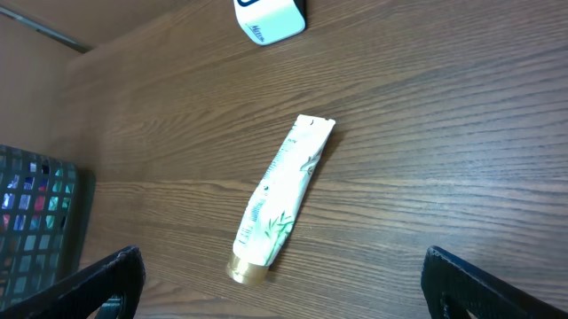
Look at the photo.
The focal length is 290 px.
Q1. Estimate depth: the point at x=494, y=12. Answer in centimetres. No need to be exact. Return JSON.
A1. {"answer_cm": 29}

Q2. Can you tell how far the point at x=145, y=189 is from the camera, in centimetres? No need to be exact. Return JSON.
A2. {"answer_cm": 53}

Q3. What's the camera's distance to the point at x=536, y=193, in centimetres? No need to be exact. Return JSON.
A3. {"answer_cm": 24}

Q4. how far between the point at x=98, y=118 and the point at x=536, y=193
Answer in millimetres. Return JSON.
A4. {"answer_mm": 810}

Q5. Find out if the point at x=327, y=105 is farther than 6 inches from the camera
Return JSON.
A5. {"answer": true}

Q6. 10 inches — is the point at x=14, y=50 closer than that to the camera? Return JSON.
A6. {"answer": false}

